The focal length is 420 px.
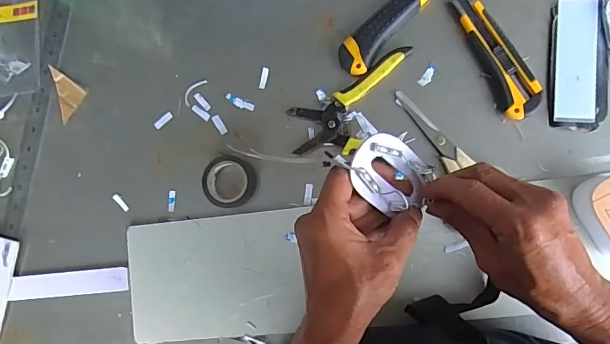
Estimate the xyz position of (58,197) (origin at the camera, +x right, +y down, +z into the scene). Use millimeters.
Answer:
(-312, 32, 535)

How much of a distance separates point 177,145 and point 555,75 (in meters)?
0.44

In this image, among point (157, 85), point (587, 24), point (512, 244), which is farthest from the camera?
point (157, 85)

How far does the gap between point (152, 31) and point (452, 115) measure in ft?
1.26

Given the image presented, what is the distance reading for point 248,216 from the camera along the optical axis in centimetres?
49.5

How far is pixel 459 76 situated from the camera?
478 millimetres

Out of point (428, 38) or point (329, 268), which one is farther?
point (428, 38)

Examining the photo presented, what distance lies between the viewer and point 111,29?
55.2 cm

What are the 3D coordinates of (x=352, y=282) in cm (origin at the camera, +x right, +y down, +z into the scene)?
(3.2, 7.6, 29.0)

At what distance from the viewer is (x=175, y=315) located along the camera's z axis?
49.5 cm

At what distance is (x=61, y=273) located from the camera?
0.53 m

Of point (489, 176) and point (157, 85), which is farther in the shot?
point (157, 85)

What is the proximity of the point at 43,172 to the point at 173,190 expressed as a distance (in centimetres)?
18.0

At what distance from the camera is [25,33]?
57.4 centimetres

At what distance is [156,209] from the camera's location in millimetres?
513

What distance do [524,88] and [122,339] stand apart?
540 mm

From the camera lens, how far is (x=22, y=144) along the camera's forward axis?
546 millimetres

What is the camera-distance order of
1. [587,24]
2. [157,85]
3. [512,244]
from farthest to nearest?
[157,85]
[587,24]
[512,244]

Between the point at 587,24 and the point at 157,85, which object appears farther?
the point at 157,85

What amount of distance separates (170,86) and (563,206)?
0.44m

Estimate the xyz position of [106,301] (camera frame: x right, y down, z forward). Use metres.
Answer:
(-0.240, 0.157, 0.510)

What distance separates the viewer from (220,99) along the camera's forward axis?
1.692 feet

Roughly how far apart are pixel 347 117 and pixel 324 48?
88 mm
